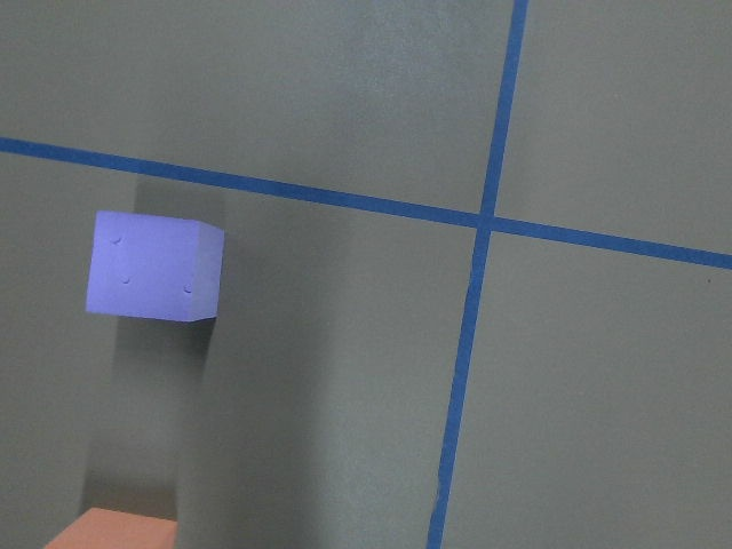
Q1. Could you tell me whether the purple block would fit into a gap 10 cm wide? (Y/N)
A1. Y

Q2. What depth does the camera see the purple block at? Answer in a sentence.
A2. The scene depth at the purple block is 30.9 cm.

